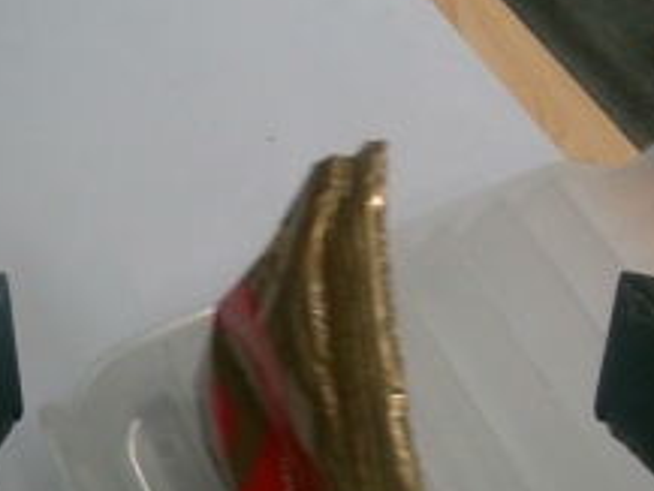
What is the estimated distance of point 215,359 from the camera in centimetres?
10.1

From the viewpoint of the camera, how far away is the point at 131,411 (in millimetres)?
246

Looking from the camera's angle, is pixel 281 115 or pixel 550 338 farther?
pixel 281 115

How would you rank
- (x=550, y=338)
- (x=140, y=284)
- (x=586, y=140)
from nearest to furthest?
(x=140, y=284)
(x=550, y=338)
(x=586, y=140)

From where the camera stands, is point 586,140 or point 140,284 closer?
point 140,284

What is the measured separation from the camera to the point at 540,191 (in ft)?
0.977

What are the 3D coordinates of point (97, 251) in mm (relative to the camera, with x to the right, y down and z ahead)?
(-99, 3, 273)

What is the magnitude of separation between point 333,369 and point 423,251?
0.775ft

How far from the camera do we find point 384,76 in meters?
0.350

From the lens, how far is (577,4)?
1390 millimetres

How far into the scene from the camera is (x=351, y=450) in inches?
2.91

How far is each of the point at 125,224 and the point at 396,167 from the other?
0.435 ft

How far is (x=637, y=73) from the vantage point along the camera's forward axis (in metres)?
1.330

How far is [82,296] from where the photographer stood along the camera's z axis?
0.263 metres

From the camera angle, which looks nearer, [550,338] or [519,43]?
[550,338]

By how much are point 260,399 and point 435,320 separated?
0.211 metres

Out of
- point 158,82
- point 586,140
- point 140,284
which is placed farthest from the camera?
point 586,140

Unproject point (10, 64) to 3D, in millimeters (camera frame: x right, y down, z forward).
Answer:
(-156, -89, 308)

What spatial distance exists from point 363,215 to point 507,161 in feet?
0.915

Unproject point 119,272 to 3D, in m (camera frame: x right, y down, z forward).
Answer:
(-0.089, 0.012, 0.271)

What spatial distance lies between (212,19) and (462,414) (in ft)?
0.766

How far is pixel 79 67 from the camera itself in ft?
1.035
